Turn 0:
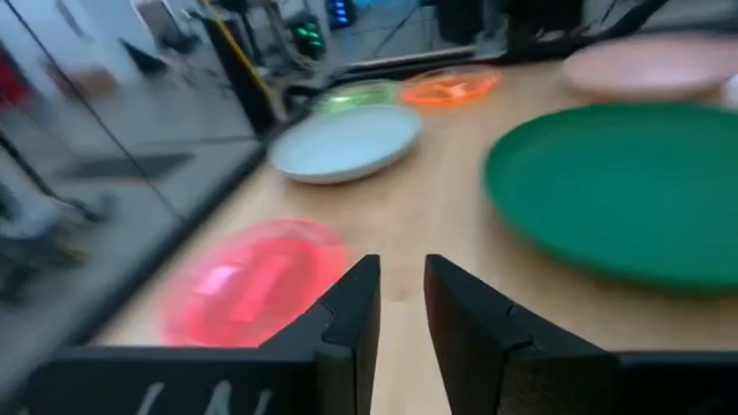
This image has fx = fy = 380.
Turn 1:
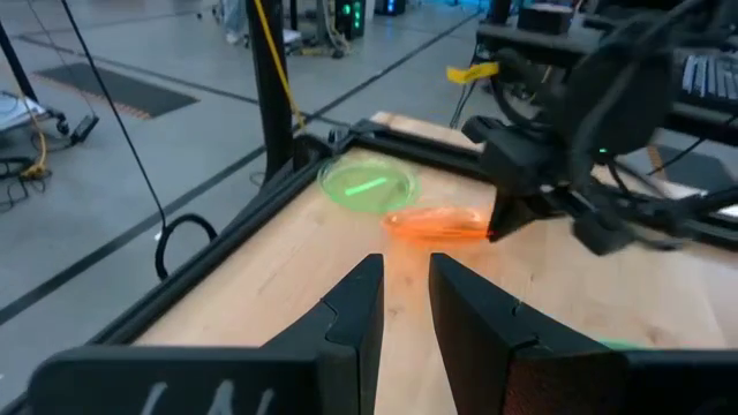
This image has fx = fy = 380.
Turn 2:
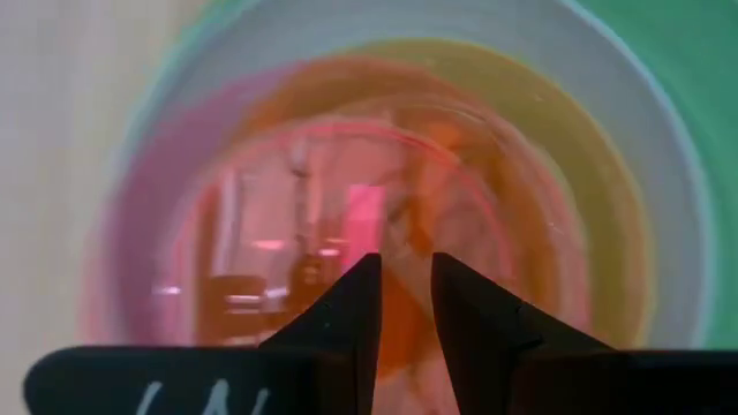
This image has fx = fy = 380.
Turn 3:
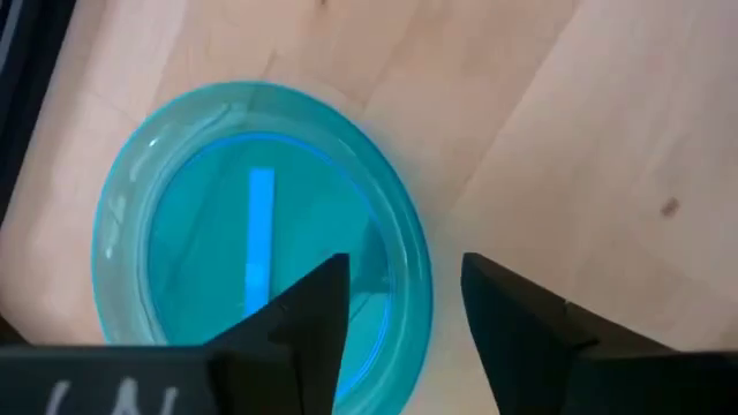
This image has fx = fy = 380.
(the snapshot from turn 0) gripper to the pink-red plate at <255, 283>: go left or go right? Left
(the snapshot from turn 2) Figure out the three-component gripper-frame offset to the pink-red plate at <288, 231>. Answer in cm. 4.1 cm left, 0.1 cm up, 3.0 cm forward
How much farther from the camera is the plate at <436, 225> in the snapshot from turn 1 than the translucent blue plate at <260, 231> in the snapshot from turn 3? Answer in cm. 35.7 cm
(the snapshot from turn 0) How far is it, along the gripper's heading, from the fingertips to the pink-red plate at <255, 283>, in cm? Approx. 19.1 cm
